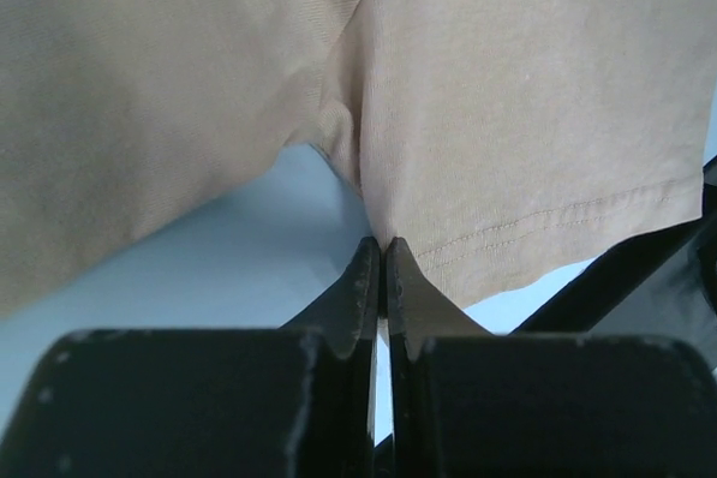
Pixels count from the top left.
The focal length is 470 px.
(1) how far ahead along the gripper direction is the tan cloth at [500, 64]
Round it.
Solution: The tan cloth at [500, 64] is 2 in ahead.
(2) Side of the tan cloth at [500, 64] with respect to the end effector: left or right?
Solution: Right, that's it.
